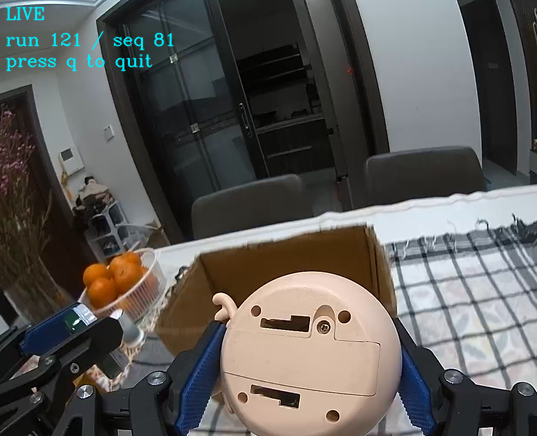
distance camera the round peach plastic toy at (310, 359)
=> 7.8 cm
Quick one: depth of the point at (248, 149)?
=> 160.8 cm
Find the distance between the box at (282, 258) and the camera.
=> 34.2 cm
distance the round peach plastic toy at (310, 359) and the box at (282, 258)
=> 26.4 cm
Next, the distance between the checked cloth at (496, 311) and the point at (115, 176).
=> 213.7 cm
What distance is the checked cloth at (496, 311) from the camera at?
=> 26.4 cm
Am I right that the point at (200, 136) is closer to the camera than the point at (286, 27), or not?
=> yep
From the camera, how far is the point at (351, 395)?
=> 6.7 cm
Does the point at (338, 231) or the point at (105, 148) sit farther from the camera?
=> the point at (105, 148)
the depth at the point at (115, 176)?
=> 175.8 cm
